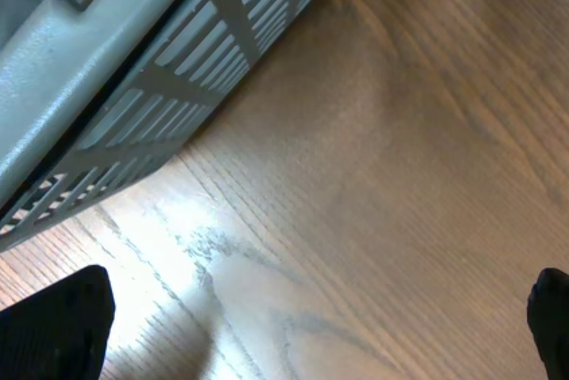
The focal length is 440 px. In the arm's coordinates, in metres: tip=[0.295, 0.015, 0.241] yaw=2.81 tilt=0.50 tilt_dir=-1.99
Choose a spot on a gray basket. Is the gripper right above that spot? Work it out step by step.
Gray basket: pixel (106, 138)
Going straight down, the gripper lands at: (300, 195)
Gap right in the picture ~ -0.071 m
Gap up in the picture ~ 0.036 m
Picture right, in the arm's axes = (cos(yaw), sin(yaw)) = (cos(2.81), sin(2.81)) = (-0.946, 0.326)
Picture up, in the arm's axes = (-sin(yaw), cos(yaw)) = (-0.326, -0.946)
Move = gap right * picture right + gap up * picture up = -0.071 * (-0.946, 0.326) + 0.036 * (-0.326, -0.946) = (0.055, -0.057) m
New position = tip + move = (0.295, 0.015) + (0.055, -0.057) = (0.350, -0.042) m
Length of the move = sqrt(0.055**2 + (-0.057)**2) = 0.079 m
Lined up (within 0.02 m)? 0.079 >= 0.02, so no
